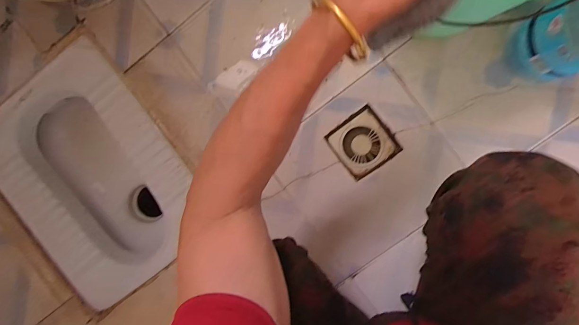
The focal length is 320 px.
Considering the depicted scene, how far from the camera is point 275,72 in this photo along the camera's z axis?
0.719ft

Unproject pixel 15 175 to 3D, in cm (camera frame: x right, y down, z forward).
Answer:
(-59.0, 2.7, 68.3)

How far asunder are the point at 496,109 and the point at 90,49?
2.819 feet

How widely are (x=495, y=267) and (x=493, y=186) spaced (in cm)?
7.8

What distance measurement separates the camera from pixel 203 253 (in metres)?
0.253

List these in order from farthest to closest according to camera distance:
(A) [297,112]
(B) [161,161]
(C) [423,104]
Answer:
(B) [161,161] > (C) [423,104] > (A) [297,112]

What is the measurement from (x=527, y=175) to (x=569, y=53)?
1.047 ft

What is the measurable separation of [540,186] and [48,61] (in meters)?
0.839

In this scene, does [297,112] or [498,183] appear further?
[498,183]

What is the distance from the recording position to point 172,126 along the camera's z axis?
646 mm

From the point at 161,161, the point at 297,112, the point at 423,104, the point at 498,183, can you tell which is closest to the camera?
the point at 297,112

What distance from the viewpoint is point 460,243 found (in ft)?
1.013

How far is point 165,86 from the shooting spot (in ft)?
2.138

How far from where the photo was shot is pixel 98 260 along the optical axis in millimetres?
700

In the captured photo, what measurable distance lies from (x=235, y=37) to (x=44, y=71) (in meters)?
0.411

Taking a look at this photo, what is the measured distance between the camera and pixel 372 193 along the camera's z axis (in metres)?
0.625

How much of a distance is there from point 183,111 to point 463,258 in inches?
21.80

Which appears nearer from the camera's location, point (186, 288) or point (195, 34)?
point (186, 288)

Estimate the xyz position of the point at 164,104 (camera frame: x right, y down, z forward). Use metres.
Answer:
(-0.258, -0.121, 0.657)

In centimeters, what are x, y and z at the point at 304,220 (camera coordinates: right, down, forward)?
(3.0, 11.7, 63.6)

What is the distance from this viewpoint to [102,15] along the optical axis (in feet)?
2.146

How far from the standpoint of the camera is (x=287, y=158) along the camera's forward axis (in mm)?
633
